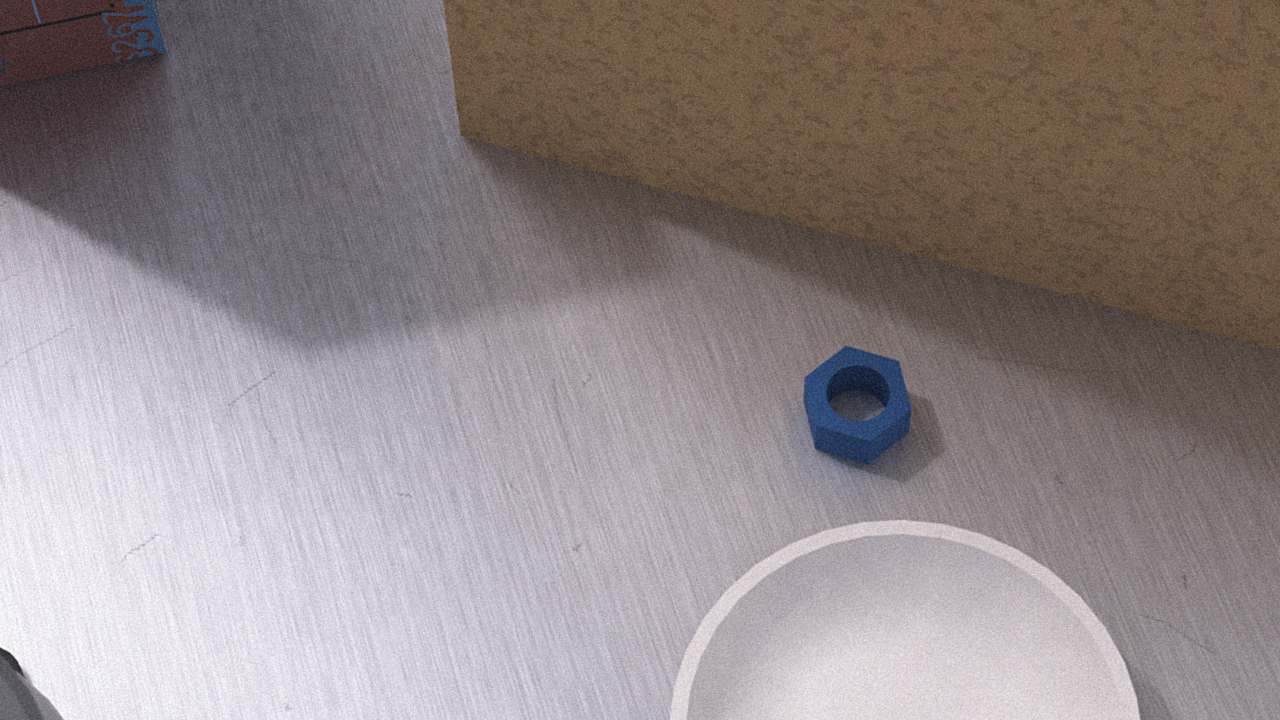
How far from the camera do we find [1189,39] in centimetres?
52.9

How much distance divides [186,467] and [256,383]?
2.3 cm

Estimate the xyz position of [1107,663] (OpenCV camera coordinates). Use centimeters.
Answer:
(8.7, 5.6, 55.2)

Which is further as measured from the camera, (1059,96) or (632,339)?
(632,339)

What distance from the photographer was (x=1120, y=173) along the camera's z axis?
571 millimetres

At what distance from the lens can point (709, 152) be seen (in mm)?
610

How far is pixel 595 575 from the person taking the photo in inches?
22.95

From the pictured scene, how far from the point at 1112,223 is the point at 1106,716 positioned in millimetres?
99

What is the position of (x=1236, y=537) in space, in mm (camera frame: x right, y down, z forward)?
(117, 35, 584)

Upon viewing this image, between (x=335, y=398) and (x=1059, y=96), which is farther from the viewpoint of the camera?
(x=335, y=398)

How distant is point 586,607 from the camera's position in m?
0.580

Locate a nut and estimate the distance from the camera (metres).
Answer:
[864,378], 0.598 metres

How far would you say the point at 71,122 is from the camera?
639 millimetres

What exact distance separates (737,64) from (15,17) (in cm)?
15.7

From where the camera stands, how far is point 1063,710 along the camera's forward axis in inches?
22.00

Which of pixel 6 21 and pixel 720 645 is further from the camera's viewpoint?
pixel 6 21

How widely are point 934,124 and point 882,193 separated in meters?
0.030

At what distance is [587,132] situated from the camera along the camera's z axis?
61.8 centimetres
